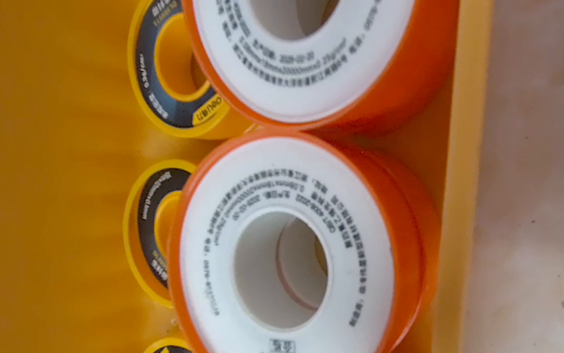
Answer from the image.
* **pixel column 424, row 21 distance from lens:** 4.3 in.
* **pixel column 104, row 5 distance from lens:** 8.3 in.
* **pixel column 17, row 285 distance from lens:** 7.7 in.
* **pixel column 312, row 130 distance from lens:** 5.1 in.
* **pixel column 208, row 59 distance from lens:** 5.9 in.
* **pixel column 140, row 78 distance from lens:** 8.2 in.
